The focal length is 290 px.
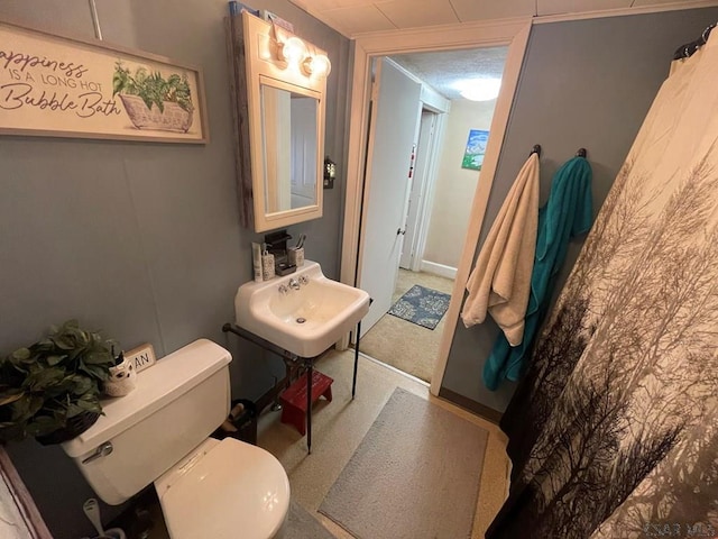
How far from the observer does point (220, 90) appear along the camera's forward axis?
111 centimetres

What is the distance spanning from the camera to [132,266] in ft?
3.28

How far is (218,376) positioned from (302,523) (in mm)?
786

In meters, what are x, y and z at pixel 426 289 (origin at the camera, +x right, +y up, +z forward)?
(0.85, -0.24, 3.61)

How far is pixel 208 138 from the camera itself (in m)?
1.09

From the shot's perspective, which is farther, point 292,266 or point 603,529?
point 292,266

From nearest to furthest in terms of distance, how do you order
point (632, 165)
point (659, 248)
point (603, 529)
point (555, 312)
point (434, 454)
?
point (603, 529)
point (659, 248)
point (632, 165)
point (555, 312)
point (434, 454)

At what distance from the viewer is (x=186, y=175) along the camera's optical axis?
107cm

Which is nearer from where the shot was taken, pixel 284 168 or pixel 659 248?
pixel 659 248

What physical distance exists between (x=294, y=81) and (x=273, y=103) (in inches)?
5.9

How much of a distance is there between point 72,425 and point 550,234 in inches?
70.2

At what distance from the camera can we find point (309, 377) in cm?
137

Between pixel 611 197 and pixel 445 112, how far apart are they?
265cm

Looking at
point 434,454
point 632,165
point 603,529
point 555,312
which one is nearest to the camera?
point 603,529

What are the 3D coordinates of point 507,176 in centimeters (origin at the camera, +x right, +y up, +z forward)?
(73, 46, 143)

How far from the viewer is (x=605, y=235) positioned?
115 cm

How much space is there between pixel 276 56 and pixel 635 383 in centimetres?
162

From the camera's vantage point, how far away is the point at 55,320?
865 mm

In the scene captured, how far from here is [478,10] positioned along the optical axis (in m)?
1.19

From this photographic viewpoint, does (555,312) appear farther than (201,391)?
Yes

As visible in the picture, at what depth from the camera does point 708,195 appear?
0.67 meters

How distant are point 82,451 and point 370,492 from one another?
3.94 feet

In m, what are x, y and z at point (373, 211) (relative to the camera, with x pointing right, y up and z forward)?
(0.10, 0.42, 2.10)
